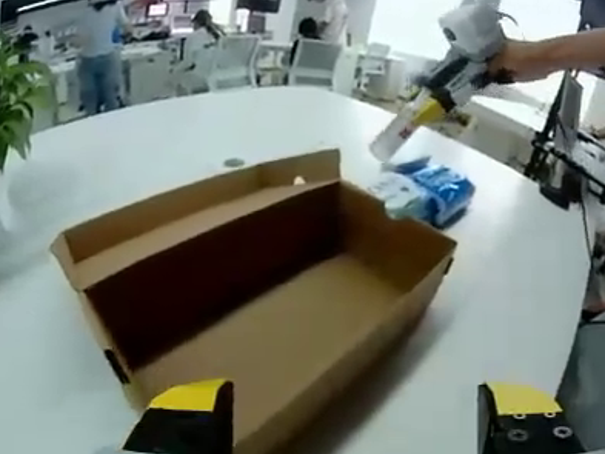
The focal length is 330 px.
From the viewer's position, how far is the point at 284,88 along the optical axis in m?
1.210

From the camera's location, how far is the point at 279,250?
0.340 meters

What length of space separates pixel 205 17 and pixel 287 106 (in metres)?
2.269

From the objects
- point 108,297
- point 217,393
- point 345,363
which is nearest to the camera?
point 217,393

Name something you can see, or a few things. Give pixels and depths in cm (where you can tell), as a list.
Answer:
- white table (42, 354)
- open cardboard box (257, 285): 33.6 cm

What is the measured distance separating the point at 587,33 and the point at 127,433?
66.6cm

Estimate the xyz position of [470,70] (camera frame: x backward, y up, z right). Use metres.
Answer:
(-0.343, 0.207, 0.206)

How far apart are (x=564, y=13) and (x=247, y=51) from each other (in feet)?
14.370

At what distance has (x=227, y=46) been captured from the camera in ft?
7.710

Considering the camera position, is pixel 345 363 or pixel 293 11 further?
pixel 293 11

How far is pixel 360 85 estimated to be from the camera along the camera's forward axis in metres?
4.471

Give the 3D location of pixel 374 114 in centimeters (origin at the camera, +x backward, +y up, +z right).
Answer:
(-102.3, 37.7, 23.1)

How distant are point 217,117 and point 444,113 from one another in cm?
60.8

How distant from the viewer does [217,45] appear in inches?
90.06

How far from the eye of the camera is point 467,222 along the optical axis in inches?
19.90

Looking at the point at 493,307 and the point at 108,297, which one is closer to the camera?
the point at 108,297

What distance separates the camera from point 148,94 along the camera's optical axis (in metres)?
2.688

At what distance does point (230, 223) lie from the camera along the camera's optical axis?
28.1 centimetres
